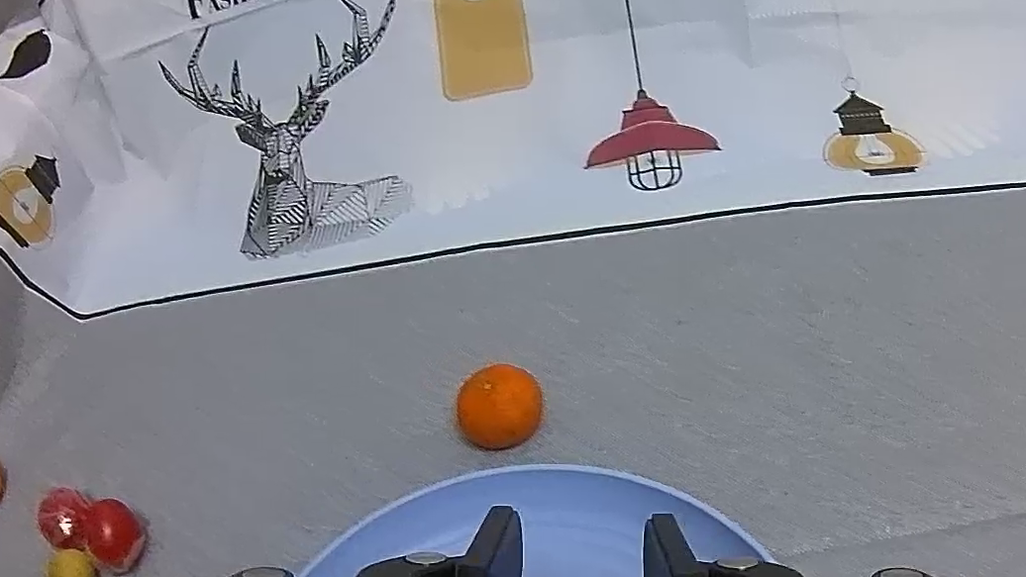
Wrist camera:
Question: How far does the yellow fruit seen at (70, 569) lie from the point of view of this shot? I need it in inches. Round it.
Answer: Around 11 inches

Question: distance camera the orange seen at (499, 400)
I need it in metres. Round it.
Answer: Around 0.31 metres

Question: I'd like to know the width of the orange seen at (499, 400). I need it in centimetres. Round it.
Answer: Around 4 centimetres

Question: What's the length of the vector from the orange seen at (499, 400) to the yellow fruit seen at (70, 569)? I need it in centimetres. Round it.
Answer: Around 22 centimetres

